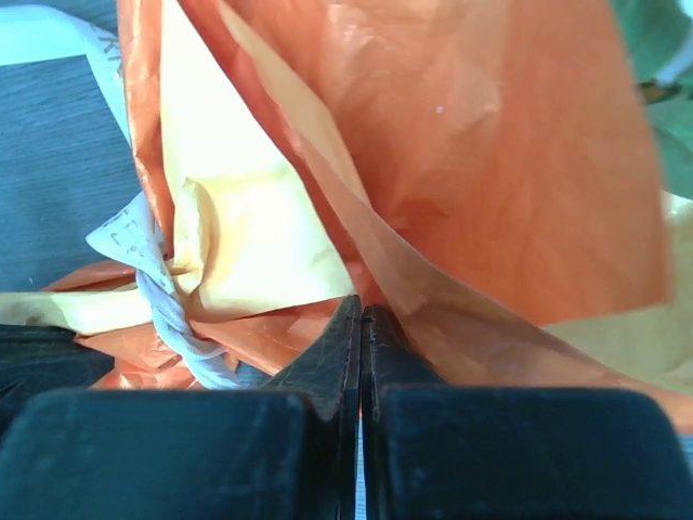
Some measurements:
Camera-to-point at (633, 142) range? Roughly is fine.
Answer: ~140 mm
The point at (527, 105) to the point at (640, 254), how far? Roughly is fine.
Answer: ~60 mm
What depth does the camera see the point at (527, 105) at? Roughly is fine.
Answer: ~147 mm
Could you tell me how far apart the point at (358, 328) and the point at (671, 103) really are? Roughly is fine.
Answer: ~117 mm
